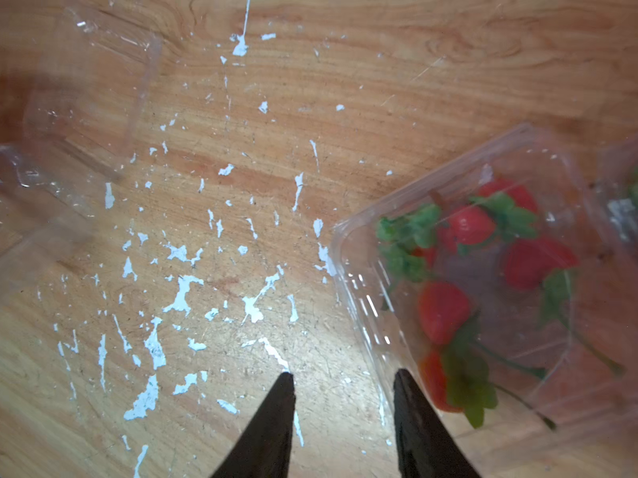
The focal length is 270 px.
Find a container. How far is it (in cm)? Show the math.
Location: (495, 253)
Edges: (379, 382), (624, 252)
Size in the image = √((624 - 379)² + (382 - 252)²) = 277 px
Actual size ≈ 12.6 cm
Distance = focal length × actual size / size in the image = 270 × 12.6 / 277 = 12.3 cm
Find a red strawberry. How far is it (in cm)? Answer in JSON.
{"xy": [533, 257], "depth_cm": 12.7}
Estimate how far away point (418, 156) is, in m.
0.144
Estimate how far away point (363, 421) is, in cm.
14.3
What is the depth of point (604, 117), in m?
0.124
